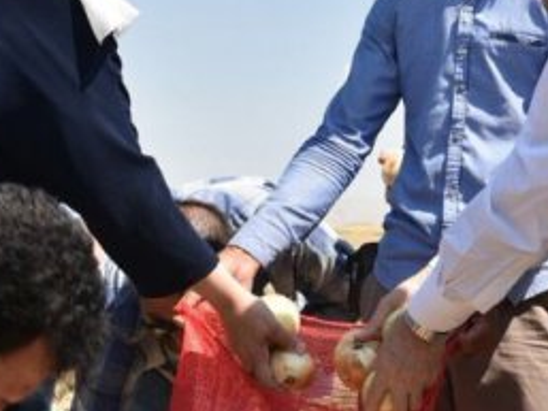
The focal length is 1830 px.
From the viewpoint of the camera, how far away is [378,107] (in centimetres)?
420

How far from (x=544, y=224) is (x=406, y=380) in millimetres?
689

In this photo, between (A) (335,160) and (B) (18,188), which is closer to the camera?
(B) (18,188)

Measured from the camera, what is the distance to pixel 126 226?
10.7 feet

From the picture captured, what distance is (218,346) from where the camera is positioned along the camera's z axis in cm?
376

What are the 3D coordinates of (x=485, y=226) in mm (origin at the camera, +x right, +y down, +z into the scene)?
(346, 35, 2990)

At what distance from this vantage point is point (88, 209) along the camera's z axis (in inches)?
126

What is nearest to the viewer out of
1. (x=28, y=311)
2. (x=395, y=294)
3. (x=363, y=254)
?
(x=28, y=311)

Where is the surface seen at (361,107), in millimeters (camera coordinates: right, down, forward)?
(201, -226, 4205)

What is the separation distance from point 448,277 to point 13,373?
1149 millimetres

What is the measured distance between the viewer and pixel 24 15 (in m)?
3.06

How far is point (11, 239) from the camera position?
6.74 feet

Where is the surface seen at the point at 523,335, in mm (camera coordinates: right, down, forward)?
(514, 268, 3765)

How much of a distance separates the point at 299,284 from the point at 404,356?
983 mm

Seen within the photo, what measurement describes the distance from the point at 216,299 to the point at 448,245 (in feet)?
2.18

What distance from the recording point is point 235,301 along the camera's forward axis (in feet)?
11.8

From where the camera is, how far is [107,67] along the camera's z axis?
3.22m

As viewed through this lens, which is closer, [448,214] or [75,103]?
[75,103]

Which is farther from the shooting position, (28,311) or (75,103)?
(75,103)

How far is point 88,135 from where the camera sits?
313cm

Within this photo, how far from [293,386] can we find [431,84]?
2.53ft

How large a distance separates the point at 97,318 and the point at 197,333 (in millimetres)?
1603

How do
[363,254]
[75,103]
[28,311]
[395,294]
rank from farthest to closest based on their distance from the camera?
[363,254] → [395,294] → [75,103] → [28,311]
